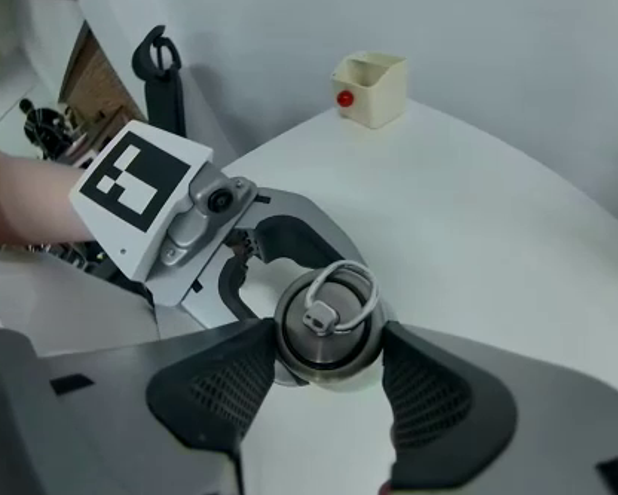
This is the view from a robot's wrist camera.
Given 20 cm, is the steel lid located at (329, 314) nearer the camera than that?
yes
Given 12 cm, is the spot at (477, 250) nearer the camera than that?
no
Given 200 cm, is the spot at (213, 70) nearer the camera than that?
yes
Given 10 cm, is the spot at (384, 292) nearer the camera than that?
no
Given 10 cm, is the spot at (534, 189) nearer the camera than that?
no
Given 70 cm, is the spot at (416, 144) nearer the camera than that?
yes
